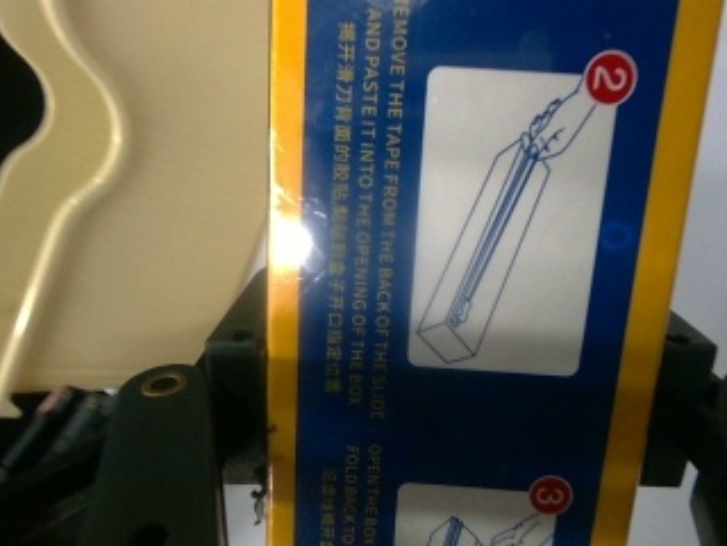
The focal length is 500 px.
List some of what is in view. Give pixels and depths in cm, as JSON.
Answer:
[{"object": "tub", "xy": [98, 205], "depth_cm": 33.3}]

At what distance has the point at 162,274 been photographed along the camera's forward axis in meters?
0.381

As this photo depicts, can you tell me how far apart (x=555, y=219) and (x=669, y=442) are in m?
0.041

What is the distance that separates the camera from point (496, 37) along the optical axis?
0.059 m

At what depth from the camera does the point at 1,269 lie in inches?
17.35

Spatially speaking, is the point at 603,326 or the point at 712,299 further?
the point at 712,299

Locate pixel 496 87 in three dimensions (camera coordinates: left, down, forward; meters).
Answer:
(-0.017, -0.023, 0.061)

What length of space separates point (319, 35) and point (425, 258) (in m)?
0.032

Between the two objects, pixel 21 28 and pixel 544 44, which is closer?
pixel 544 44

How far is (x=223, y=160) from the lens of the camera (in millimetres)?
383

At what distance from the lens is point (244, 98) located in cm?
37.6

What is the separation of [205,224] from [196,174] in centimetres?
4.0

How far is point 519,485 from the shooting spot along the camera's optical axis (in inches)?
2.89

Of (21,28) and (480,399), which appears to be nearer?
(480,399)

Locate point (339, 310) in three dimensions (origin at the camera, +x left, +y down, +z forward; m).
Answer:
(0.003, 0.005, 0.070)

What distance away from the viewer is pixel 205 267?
1.326ft

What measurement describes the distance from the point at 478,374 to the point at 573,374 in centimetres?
1.4

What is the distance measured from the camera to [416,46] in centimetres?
6.1
